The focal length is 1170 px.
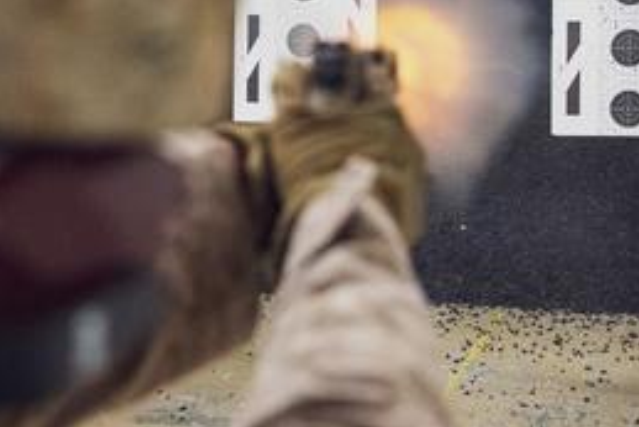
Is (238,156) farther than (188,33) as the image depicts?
Yes

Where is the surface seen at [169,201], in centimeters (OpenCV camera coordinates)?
(-6, -1, 52)

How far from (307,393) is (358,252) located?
0.51ft

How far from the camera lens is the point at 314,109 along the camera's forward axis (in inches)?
36.3

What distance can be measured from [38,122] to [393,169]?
17.5 inches

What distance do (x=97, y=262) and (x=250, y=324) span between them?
1.35 feet

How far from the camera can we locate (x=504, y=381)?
12.8 ft

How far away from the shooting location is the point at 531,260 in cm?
525

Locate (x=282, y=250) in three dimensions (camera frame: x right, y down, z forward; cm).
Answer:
(-3, 3, 83)

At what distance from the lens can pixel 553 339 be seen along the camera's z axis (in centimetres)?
460

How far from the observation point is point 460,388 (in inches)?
150

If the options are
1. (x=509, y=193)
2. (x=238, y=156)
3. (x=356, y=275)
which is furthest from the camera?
(x=509, y=193)

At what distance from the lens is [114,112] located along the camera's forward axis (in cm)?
46

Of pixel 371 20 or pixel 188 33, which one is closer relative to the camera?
pixel 188 33

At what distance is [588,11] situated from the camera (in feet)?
17.0

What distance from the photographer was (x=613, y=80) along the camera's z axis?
17.1ft

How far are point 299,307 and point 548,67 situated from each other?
4773 mm

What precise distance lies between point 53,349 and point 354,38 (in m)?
0.65

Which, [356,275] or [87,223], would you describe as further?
[356,275]

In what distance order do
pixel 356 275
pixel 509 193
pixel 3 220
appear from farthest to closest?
pixel 509 193
pixel 356 275
pixel 3 220

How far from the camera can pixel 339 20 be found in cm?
551

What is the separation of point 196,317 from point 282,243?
3.2 inches

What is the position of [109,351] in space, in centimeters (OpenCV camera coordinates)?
(-8, 5, 45)
